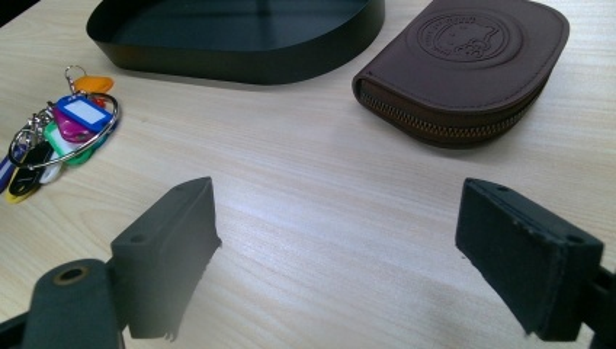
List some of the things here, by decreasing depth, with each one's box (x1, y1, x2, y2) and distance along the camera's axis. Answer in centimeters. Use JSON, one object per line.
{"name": "black tray", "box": [87, 0, 385, 84], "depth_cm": 27.5}
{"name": "bunch of keys", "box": [0, 65, 119, 204], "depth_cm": 23.5}
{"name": "brown leather case", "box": [353, 0, 570, 148], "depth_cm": 16.0}

